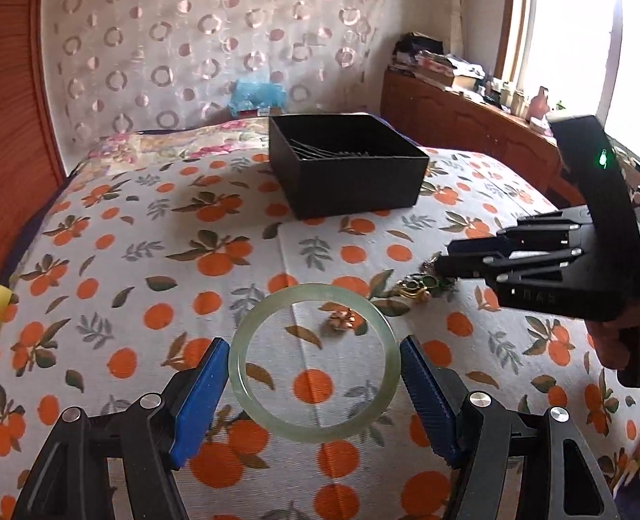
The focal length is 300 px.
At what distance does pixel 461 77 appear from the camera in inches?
55.34

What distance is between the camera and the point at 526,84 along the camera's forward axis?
1401 mm

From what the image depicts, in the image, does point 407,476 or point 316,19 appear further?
point 316,19

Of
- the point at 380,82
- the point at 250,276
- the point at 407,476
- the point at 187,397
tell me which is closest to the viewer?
the point at 187,397

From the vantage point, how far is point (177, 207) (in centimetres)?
25.9

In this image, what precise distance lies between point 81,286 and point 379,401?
0.744 feet

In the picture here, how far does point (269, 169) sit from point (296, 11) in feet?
6.327

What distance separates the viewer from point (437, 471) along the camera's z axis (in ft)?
0.380

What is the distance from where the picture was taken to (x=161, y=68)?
1.417 meters

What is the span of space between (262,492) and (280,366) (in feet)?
0.235

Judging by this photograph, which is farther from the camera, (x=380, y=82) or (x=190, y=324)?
(x=380, y=82)

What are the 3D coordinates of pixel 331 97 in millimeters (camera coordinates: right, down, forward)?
(86, -1197, 1947)

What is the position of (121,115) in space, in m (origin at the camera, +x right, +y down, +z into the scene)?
(-1.339, -0.991, 1.504)

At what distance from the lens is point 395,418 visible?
0.456ft

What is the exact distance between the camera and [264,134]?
46.85 inches

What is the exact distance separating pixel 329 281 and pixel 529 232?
0.155 m

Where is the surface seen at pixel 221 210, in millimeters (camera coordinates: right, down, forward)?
(-90, -45, 260)

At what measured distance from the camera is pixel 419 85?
1.668 metres

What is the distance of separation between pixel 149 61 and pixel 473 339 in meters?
2.141

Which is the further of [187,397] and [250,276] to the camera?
[250,276]

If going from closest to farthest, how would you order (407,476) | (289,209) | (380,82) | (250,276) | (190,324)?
(407,476), (190,324), (250,276), (289,209), (380,82)

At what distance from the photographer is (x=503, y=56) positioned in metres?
1.323
